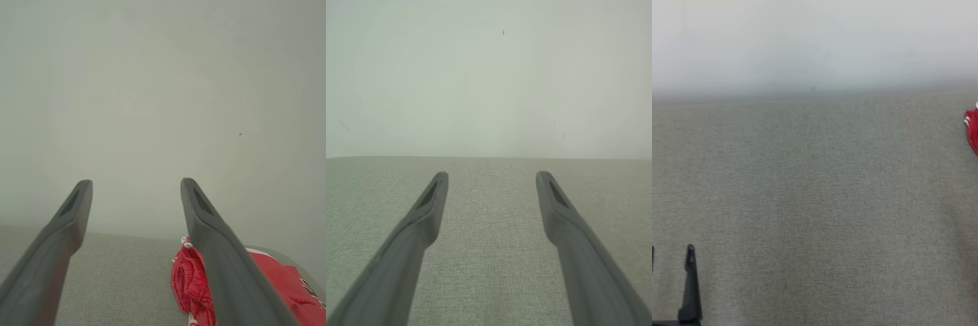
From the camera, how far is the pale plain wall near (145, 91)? Estimated at 20.9 inches.
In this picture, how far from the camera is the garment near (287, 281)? Maybe 12.4 inches.
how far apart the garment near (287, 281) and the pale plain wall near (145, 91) Straight line: 18.0 inches.
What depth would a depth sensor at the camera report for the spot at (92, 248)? Somewhere near 14.7 inches.
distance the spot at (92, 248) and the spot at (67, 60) Somewhere around 16.5 inches.
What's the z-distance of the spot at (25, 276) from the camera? 2.3 inches from the camera.
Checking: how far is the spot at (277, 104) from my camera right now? It's 21.6 inches away.
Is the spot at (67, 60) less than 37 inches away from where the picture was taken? yep
